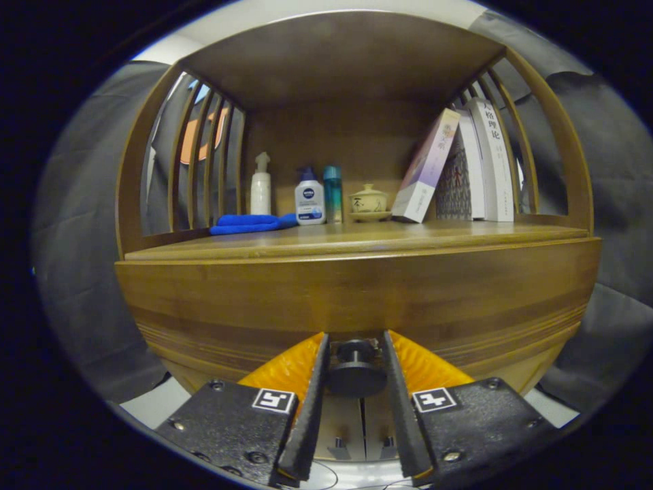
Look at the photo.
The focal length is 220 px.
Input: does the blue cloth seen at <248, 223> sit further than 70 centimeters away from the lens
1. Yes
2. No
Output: 2. No
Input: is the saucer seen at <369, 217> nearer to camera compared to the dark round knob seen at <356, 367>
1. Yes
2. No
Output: 2. No
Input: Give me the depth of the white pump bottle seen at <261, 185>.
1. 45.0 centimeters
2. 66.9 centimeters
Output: 1. 45.0 centimeters
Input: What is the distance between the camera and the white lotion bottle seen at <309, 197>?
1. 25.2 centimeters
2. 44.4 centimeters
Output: 2. 44.4 centimeters
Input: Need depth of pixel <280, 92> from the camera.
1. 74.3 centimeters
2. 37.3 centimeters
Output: 2. 37.3 centimeters
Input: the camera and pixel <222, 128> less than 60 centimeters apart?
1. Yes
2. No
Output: 1. Yes
